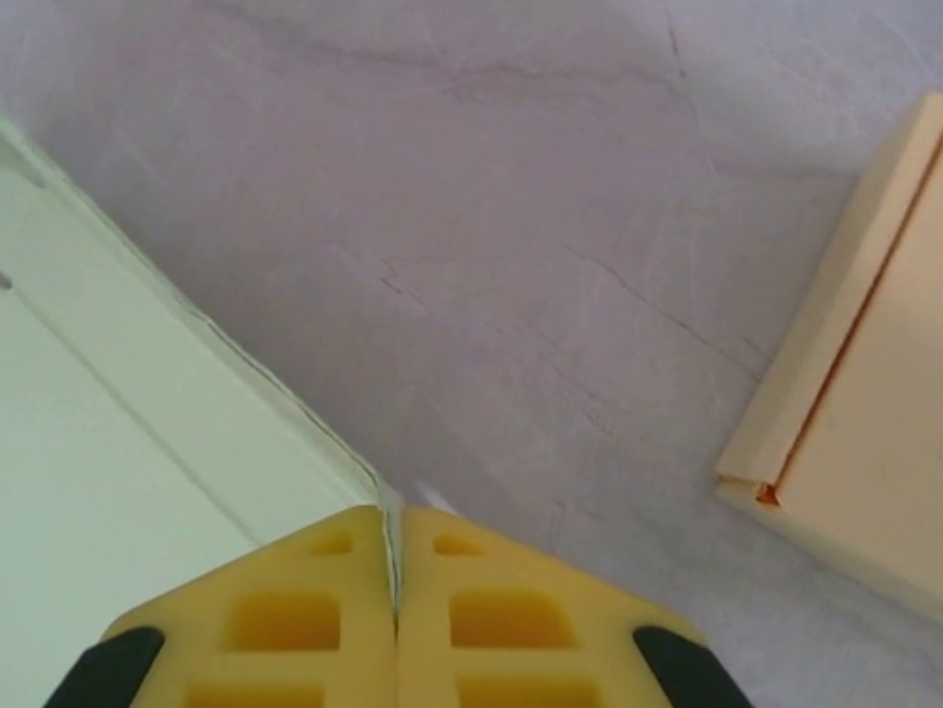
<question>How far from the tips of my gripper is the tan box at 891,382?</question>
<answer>121 millimetres</answer>
